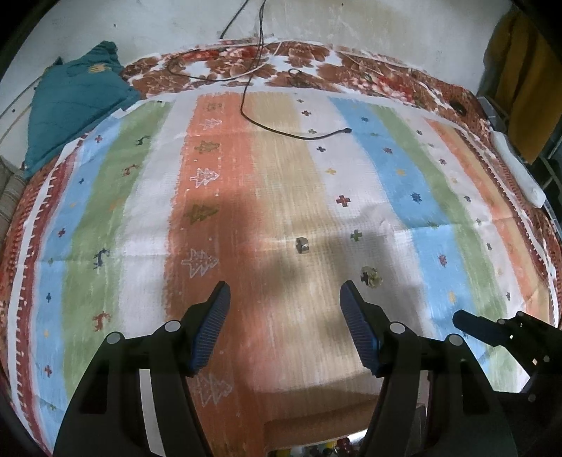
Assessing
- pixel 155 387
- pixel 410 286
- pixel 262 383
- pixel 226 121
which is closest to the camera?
pixel 155 387

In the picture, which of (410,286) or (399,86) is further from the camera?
(399,86)

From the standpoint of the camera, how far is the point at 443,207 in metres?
0.318

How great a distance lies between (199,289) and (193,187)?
145 mm

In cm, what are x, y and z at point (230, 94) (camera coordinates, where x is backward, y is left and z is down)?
(-41.9, 12.5, -31.9)

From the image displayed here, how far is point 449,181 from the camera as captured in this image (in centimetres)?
36.6

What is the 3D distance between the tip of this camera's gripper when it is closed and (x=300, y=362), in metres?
0.112

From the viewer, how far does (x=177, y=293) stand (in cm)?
20.5

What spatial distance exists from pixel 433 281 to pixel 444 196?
197 millimetres

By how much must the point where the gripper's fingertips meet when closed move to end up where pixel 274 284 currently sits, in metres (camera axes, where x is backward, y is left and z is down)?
(-0.097, 0.011, 0.022)

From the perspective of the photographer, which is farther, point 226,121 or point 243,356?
point 226,121

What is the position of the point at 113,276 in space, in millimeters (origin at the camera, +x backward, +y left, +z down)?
(-199, 208, 54)

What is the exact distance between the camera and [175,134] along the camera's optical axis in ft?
1.095

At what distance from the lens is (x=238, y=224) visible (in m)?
0.259

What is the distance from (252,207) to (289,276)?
0.100m

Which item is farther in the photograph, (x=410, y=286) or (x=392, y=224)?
(x=392, y=224)

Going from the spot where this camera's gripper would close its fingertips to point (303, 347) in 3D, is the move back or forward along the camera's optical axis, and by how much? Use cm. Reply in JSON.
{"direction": "forward", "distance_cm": 6.6}

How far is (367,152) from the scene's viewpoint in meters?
0.362

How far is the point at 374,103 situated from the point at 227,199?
19.98 inches

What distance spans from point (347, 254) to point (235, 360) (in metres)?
0.176

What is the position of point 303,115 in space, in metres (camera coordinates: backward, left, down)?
(-0.399, -0.039, -0.241)

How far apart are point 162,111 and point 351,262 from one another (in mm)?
484

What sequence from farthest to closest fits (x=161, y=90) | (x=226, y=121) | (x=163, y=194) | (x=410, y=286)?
1. (x=161, y=90)
2. (x=226, y=121)
3. (x=163, y=194)
4. (x=410, y=286)

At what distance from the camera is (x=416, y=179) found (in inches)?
13.53

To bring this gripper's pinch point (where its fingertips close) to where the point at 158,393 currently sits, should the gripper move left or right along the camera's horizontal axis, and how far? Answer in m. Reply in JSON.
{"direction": "left", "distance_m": 0.037}

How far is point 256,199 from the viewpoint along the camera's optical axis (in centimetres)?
28.1

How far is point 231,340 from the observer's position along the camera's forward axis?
0.621ft
